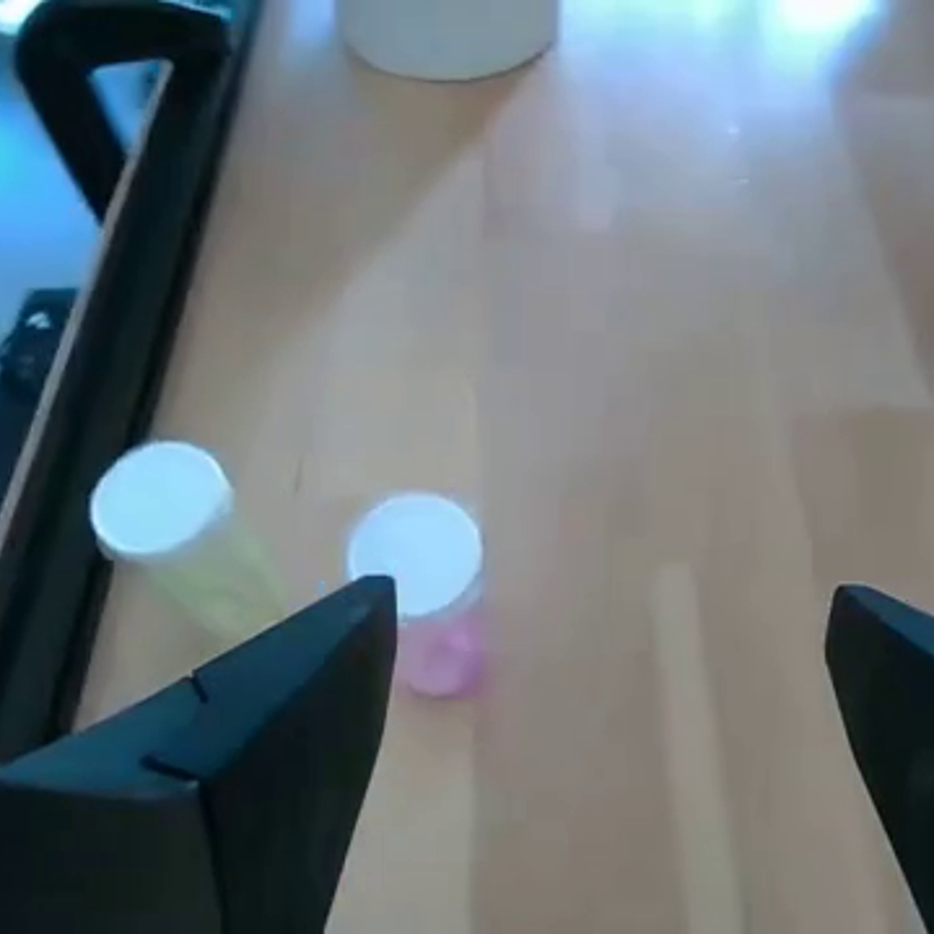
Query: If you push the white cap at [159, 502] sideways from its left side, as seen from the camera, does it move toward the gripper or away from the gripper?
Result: Toward the gripper.
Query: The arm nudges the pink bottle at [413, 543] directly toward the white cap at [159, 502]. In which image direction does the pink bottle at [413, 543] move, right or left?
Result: Left.
